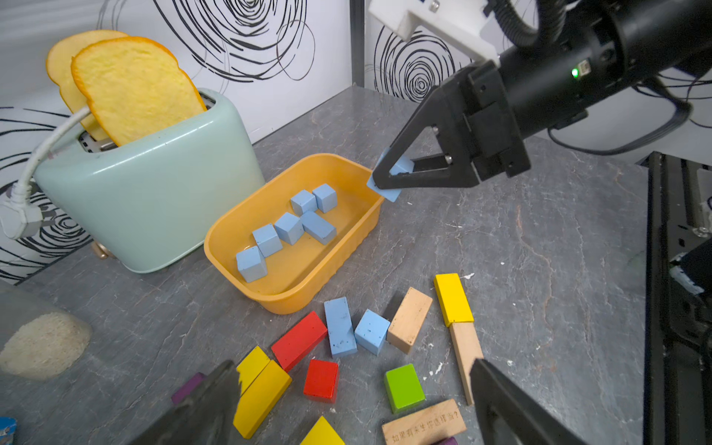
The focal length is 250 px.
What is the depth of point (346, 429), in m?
0.243
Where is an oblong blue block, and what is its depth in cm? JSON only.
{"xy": [340, 327], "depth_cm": 29.0}
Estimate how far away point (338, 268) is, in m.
0.346
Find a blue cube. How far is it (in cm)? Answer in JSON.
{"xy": [371, 332], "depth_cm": 27.1}
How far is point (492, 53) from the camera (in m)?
0.150
